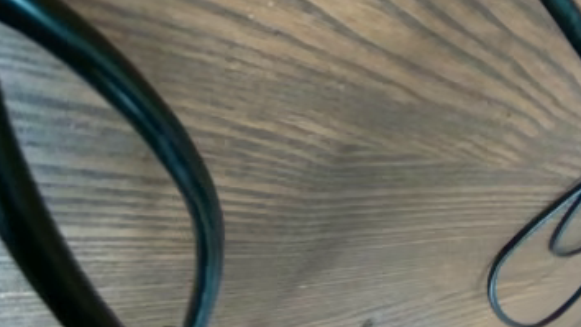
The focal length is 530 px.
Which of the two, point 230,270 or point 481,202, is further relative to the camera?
point 481,202

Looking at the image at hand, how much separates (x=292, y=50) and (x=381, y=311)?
0.628ft

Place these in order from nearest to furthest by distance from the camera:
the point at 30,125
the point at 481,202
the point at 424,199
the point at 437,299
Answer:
the point at 30,125 < the point at 424,199 < the point at 481,202 < the point at 437,299

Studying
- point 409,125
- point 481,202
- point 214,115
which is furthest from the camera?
point 481,202

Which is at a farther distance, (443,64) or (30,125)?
(443,64)

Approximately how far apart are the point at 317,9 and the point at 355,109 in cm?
3.9

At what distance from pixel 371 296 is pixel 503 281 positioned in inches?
5.90

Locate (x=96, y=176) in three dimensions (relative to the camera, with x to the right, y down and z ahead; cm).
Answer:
(-4.4, 0.3, 11.9)

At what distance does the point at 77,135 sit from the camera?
0.11m

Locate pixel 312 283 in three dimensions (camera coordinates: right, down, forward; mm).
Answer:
(9, 48, 213)

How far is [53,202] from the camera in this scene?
4.65 inches

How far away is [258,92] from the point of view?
0.13 meters

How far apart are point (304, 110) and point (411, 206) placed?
0.09 m

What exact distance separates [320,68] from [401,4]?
0.083 ft

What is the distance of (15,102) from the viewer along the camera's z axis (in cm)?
9.8

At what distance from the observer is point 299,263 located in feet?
0.64

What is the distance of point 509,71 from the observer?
0.590 ft

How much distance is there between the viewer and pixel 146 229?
14.0 cm

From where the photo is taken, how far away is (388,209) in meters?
0.20

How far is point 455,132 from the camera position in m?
0.19

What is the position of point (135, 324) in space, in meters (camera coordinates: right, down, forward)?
(-0.049, 0.051, 0.168)

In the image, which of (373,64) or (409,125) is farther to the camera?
(409,125)

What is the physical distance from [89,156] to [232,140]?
0.115 feet
